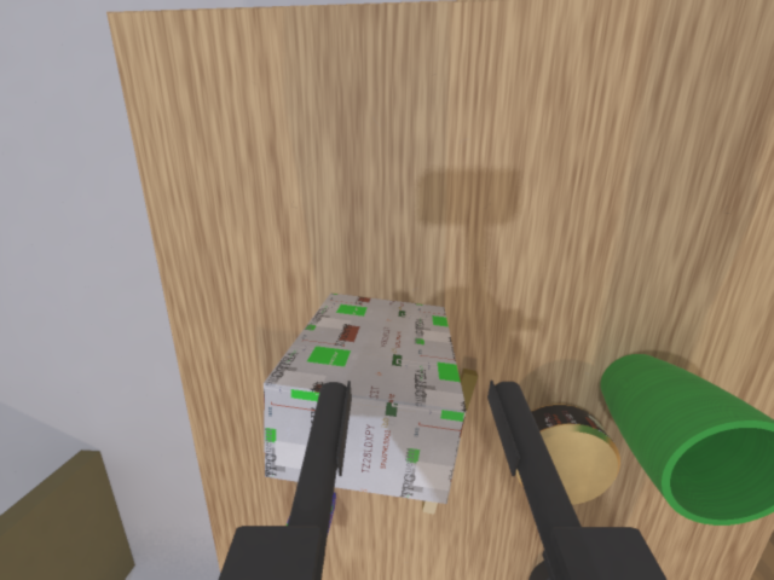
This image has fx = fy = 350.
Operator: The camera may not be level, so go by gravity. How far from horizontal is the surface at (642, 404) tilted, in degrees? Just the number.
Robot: 85
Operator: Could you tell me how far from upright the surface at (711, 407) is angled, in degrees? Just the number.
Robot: 2
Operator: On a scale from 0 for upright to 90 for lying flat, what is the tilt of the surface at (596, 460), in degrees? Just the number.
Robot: 90
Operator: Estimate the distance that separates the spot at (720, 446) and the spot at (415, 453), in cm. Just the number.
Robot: 23.6
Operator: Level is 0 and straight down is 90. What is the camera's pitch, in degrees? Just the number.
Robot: 72
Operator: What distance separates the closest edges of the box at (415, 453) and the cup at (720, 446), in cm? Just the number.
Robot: 13.1
